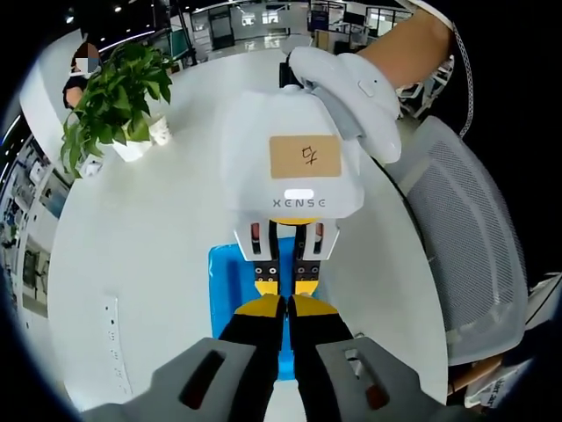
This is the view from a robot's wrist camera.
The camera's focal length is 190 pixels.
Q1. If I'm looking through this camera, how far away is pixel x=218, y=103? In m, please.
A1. Around 0.521m.

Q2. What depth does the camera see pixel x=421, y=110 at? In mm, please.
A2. About 1593mm.

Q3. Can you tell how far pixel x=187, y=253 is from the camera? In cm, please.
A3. Depth: 26.6cm.

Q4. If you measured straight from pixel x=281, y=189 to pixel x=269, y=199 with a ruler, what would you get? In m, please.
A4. 0.005m

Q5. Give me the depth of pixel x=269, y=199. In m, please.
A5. About 0.064m from the camera.

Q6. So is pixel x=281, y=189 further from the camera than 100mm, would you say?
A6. no

